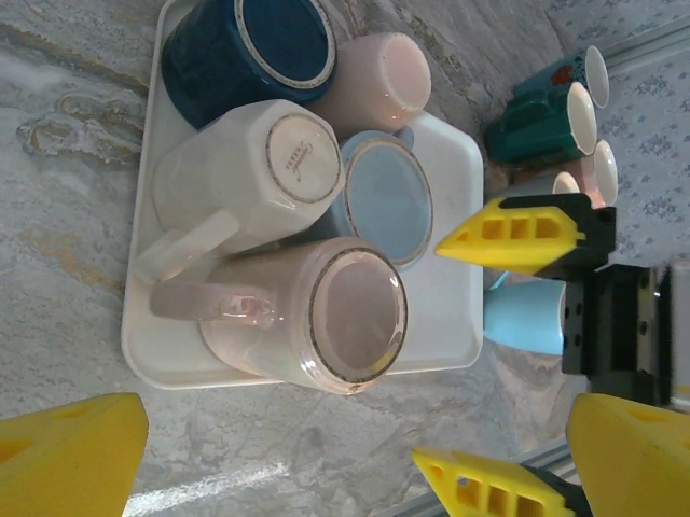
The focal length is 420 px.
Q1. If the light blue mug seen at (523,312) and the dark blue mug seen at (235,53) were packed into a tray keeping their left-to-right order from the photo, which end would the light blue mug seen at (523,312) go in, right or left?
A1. Right.

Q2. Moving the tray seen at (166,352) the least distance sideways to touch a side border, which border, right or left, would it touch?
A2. Left.

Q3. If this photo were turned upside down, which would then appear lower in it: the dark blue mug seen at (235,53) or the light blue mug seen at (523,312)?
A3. The dark blue mug.

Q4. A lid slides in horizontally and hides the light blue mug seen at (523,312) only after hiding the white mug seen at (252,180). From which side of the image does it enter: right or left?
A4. Left.

